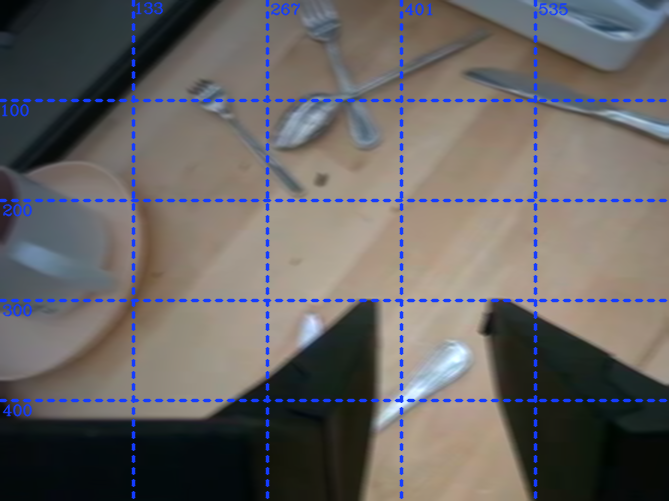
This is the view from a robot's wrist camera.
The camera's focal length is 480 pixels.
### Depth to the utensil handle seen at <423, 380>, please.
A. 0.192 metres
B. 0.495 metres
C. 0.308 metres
C. 0.308 metres

